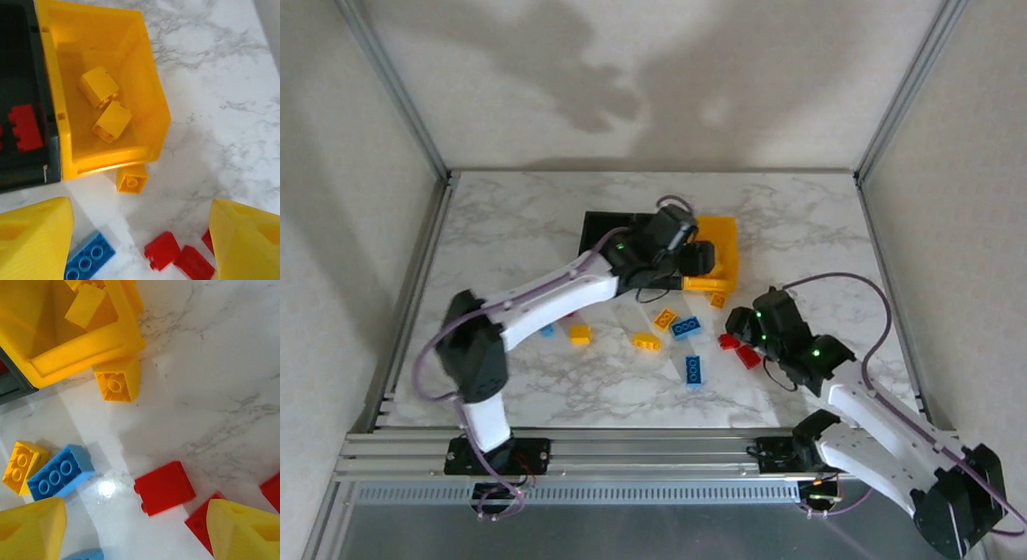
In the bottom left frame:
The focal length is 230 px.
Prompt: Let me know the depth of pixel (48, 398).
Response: 26 cm.

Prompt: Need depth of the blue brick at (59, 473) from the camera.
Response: 21 cm.

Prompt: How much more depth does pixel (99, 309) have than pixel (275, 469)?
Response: 5 cm.

